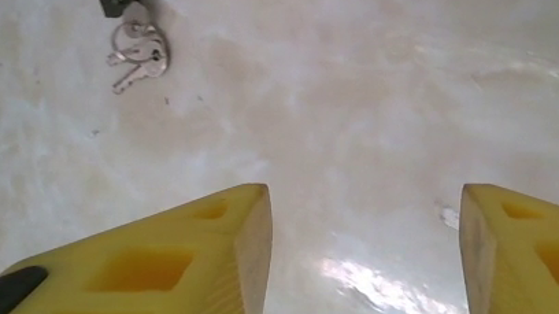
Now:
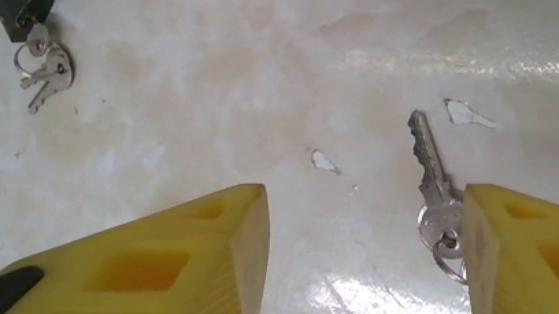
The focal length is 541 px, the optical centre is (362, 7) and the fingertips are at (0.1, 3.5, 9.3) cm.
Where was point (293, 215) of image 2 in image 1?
[413, 270]
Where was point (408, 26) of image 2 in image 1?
out of view
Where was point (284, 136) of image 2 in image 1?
[411, 182]
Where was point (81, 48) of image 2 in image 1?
[180, 37]
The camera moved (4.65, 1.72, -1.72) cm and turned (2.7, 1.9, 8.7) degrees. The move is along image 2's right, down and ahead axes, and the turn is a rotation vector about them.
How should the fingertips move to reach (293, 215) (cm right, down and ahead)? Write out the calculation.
Same point in image 1: (413, 270)
Lens distortion: small
With the camera's turn undone = (413, 270) rotated by (-2.7, -1.9, -8.7) degrees = (438, 291)
Shift in x = 438 − 293 = 145 px
Pixels from centre = 438 − 362 = 76 px
Depth = (focal length × move right − pixels from centre × move ahead) / shift = (541 × 4.65 − 76 × (-1.72)) / 145 = (2515.65 − (-130.72)) / 145 = 2646.37 / 145 = 18.3 cm
Right of the camera = (x − centre x) × depth / focal length = (293 − 362) × 18.3 / 541 = -2.3 cm
Down from the camera = (y − centre y) × depth / focal length = (215 − 7) × 18.3 / 541 = 7.0 cm
Offset = (right, down, depth) − fingertips = (-2.3, 7.0, 18.3) − (0.1, 3.5, 9.3) = (-2.4, 3.5, 9.0) cm
Is that point where the fingertips would close? no
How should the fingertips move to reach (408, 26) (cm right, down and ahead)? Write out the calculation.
Same point in image 1: out of view, so can't triangulate
Estimated depth ≈ 17.0 cm
Right of the camera = (x − centre x) × depth / focal length = (408 − 362) × 17.0 / 541 = 1.4 cm
Down from the camera = (y − centre y) × depth / focal length = (26 − 7) × 17.0 / 541 = 0.6 cm
Offset = (right, down, depth) − fingertips = (1.4, 0.6, 17.0) − (0.1, 3.5, 9.3) = (1.3, -2.9, 7.7) cm
Is that point where the fingertips would close? no
